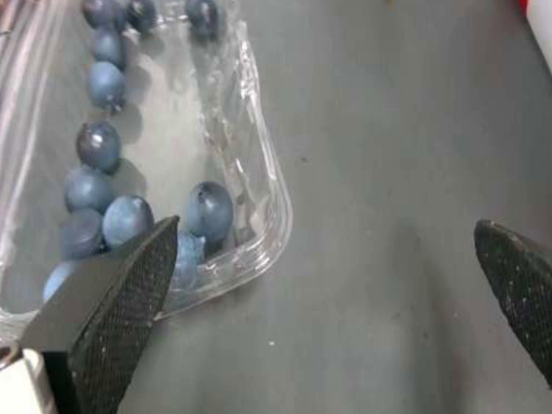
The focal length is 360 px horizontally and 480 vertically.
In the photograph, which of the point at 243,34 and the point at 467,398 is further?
the point at 243,34

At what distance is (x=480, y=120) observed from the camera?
0.618 ft

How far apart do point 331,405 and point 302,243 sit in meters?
0.053

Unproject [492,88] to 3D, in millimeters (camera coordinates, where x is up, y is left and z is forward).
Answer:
(52, -128, 202)

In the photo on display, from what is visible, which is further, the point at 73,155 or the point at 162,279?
the point at 73,155

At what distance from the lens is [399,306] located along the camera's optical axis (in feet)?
0.448

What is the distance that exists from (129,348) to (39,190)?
125 mm

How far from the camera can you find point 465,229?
15.3 centimetres

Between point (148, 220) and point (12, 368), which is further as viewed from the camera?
point (148, 220)

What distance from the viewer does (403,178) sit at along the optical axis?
0.555ft

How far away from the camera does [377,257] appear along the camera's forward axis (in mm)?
149

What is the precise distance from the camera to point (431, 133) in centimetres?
18.4

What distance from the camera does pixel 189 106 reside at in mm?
206

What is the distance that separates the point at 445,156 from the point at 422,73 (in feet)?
0.177

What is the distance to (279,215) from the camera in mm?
162

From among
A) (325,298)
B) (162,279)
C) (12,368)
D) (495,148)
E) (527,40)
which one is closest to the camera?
(12,368)

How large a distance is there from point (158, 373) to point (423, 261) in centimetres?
11.0

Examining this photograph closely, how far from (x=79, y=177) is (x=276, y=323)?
4.13 inches

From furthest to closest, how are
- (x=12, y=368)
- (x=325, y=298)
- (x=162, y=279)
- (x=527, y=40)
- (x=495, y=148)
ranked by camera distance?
(x=527, y=40), (x=495, y=148), (x=325, y=298), (x=162, y=279), (x=12, y=368)

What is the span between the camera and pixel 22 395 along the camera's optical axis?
0.216 feet

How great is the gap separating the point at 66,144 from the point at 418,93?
19.7 cm

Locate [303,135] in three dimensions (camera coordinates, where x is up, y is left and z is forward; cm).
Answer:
(2.8, -1.5, 18.9)

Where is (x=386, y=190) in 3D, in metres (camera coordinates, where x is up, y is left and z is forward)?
(0.006, -0.052, 0.166)
